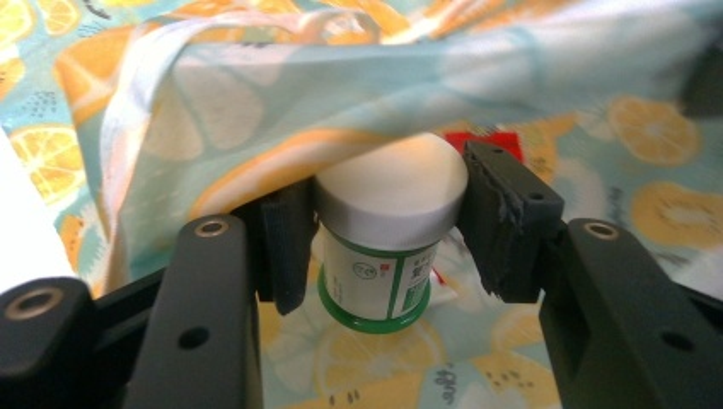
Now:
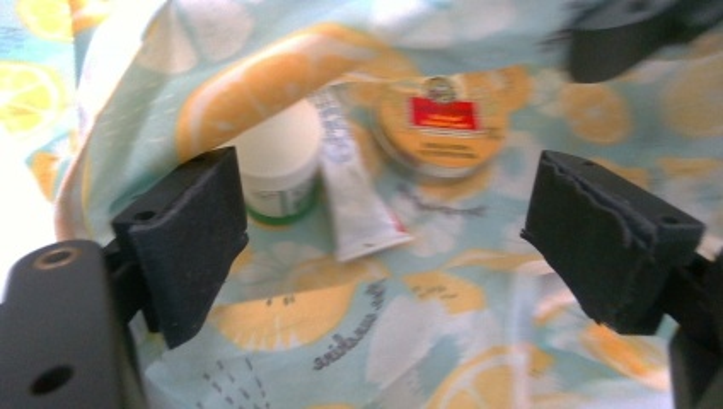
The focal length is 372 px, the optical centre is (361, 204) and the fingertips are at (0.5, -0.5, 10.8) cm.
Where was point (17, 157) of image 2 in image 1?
[47, 220]
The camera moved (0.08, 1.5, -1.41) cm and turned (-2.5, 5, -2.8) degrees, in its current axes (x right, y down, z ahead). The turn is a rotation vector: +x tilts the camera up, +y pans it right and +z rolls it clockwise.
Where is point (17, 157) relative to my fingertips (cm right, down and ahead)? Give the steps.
In image 1: (47, 220)
Lens distortion: small
Corrected for the turn = (47, 220) rotated by (2.5, -5, 2.8) degrees = (-13, 187)
Disparity in x = -13 − 17 = -30 px
Pixels from centre = -13 − 361 = -374 px
Depth = (focal length × move right − pixels from centre × move ahead) / disparity = (372 × 0.08 − (-374) × (-1.41)) / (-30) = (29.76 − 527.34) / (-30) = -497.58 / (-30) = 16.6 cm
Right of the camera = (x − centre x) × depth / focal length = (17 − 361) × 16.6 / 372 = -15.4 cm
Down from the camera = (y − centre y) × depth / focal length = (157 − 204) × 16.6 / 372 = -2.1 cm
Offset = (right, down, depth) − fingertips = (-15.4, -2.1, 16.6) − (0.5, -0.5, 10.8) = (-15.9, -1.6, 5.8) cm
Between the fingers? no
